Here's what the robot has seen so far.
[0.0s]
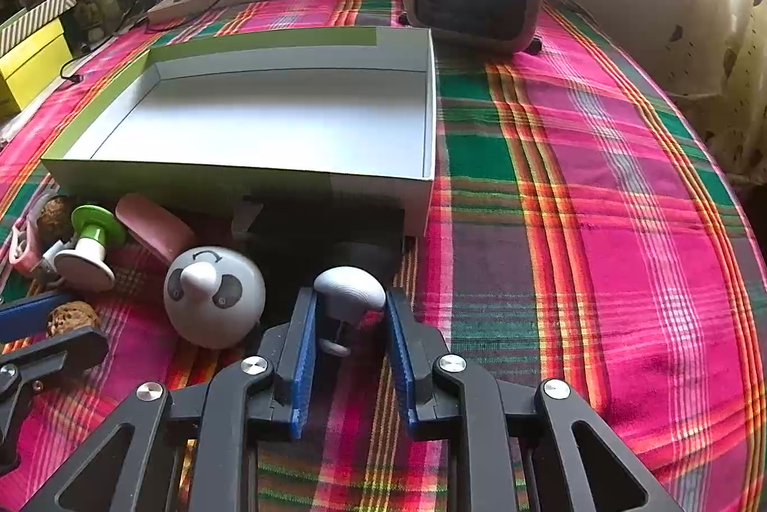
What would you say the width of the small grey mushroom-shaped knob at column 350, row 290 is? Around 0.019 metres.
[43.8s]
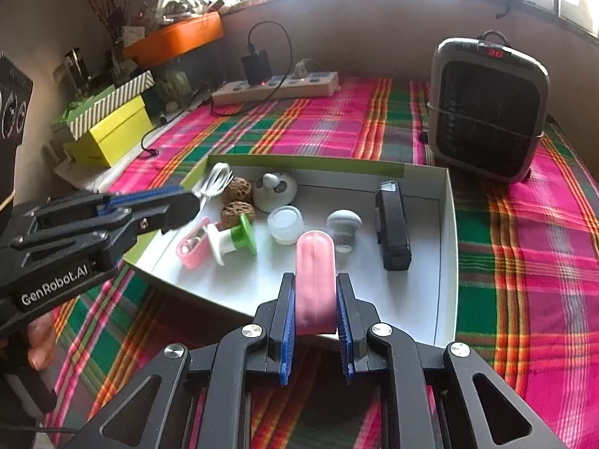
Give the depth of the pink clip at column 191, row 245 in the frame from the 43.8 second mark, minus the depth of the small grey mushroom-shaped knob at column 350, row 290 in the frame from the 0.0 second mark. 0.088 metres.
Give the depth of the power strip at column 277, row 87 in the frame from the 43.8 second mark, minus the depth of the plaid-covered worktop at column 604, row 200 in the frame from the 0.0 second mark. 0.268 metres.
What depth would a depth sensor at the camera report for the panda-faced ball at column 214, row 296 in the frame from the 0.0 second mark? Around 0.116 metres.
